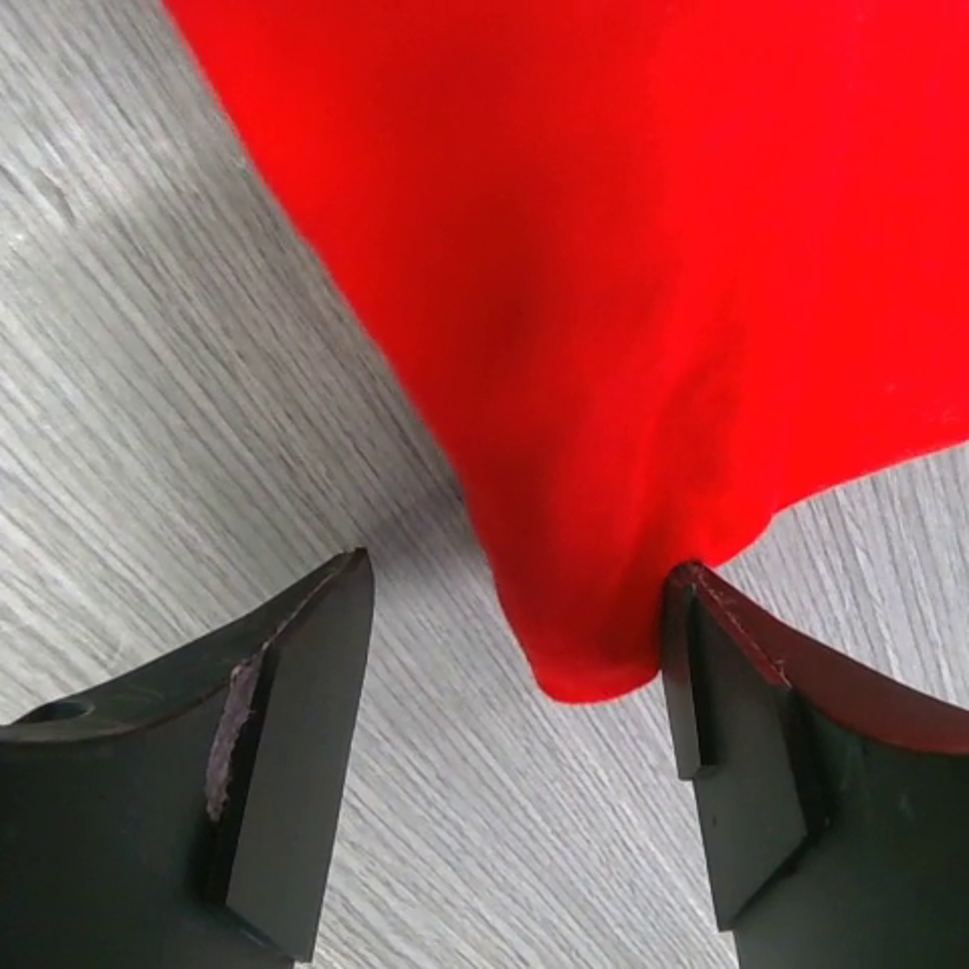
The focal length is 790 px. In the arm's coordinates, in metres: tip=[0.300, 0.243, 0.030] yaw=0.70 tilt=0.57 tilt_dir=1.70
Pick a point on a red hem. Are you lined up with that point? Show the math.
Red hem: at (590, 626)
Spot straight below the gripper: (513, 572)
Offset right in the picture ≈ 0.015 m
Offset up in the picture ≈ -0.012 m
Picture right, in the arm's axes = (cos(yaw), sin(yaw)) = (cos(0.70), sin(0.70)) = (0.765, 0.644)
Picture up, in the arm's axes = (-sin(yaw), cos(yaw)) = (-0.644, 0.765)
Move = offset right * picture right + offset up * picture up = 0.015 * (0.765, 0.644) + (-0.012) * (-0.644, 0.765) = (0.019, 0.000) m
Target = tip + move = (0.300, 0.243) + (0.019, 0.000) = (0.319, 0.243) m
Length of the move = sqrt(0.019^2 + 0.000^2) = 0.019 m
Lined up (within 0.02 m)? 0.019 < 0.02, so yes
